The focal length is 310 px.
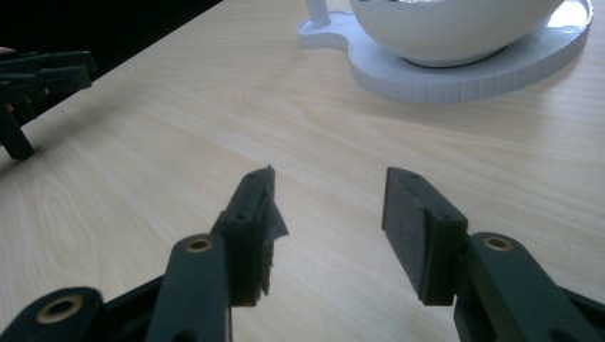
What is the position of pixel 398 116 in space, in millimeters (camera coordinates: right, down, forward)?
(66, -38, 212)

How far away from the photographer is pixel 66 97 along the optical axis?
1.746 ft

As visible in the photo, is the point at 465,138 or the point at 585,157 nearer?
the point at 585,157

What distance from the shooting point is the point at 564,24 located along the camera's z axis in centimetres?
20.1

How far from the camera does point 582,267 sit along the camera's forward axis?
0.387ft

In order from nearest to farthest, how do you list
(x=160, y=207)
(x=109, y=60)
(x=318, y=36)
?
(x=160, y=207), (x=318, y=36), (x=109, y=60)

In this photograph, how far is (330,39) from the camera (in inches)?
12.46

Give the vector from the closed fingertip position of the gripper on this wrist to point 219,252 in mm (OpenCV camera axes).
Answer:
(-26, 11, -48)

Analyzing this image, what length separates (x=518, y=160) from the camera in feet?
0.520

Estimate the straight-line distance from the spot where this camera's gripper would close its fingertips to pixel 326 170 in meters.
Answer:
0.087

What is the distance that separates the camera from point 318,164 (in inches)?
8.04

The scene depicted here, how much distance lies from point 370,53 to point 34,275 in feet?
0.992

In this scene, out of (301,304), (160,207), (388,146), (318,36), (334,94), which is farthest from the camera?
(318,36)

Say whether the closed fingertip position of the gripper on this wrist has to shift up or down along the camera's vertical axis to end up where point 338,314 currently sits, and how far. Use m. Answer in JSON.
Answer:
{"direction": "down", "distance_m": 0.056}

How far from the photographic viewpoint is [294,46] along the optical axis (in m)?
0.355

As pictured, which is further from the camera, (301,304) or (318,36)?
(318,36)

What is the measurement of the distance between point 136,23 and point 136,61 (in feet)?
0.428

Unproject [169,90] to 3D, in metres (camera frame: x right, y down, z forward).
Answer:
(-0.165, -0.100, 0.383)

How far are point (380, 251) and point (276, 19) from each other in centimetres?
39.8

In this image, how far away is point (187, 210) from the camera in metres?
0.215

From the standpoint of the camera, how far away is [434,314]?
123 mm

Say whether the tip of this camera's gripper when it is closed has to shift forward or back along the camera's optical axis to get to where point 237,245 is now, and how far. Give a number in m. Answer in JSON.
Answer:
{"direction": "back", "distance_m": 0.041}

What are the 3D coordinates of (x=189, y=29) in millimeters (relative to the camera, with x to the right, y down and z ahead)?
(-205, -258, 560)

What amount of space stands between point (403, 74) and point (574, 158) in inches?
4.40

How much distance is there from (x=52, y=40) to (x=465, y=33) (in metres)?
0.629

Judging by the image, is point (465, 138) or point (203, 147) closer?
point (465, 138)

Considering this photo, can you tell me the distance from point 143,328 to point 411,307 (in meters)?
0.105
